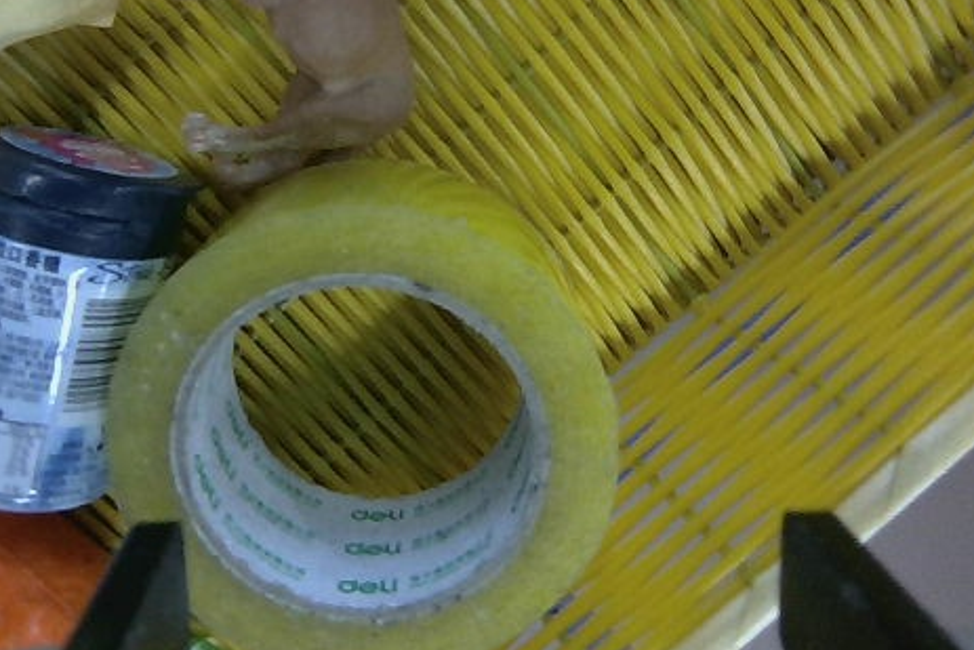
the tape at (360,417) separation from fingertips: 0.106 metres.
